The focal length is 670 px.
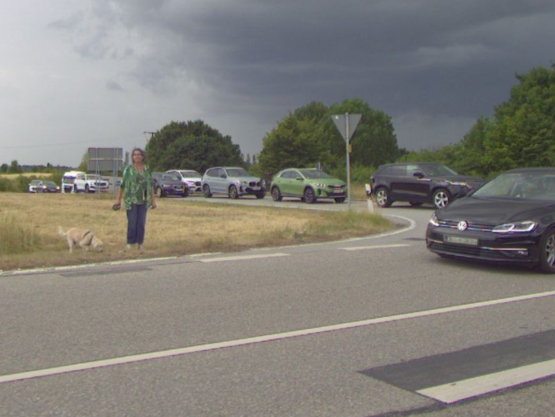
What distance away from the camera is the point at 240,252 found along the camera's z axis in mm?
10277

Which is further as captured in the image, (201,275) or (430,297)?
(201,275)

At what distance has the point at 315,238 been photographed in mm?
12459

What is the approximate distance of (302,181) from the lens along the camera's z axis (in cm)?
3061

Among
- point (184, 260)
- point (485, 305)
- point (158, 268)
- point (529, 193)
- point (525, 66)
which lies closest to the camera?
point (485, 305)

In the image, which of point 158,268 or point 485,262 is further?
point 485,262

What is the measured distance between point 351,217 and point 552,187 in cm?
469

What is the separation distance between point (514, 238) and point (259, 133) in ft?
156

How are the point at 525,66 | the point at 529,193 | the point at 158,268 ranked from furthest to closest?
the point at 525,66
the point at 529,193
the point at 158,268

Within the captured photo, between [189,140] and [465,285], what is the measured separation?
64162 millimetres

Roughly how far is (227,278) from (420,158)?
1899 inches

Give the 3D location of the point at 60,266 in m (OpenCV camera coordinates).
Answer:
(-2.81, 0.73, 8.45)

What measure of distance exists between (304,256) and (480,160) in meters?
45.2

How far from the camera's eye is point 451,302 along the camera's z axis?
7403 mm

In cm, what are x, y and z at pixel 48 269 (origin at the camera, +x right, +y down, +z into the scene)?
(-285, 75, 814)

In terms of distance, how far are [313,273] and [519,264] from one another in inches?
129

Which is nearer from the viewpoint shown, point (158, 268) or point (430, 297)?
point (430, 297)

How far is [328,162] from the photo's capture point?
186ft

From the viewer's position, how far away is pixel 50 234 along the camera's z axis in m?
12.7

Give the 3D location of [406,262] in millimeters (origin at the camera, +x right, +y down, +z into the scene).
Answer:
(1750, 702, 9937)

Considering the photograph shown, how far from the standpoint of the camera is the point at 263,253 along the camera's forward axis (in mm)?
10225

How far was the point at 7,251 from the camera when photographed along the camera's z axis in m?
9.22

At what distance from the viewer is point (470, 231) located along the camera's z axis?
10.7 metres
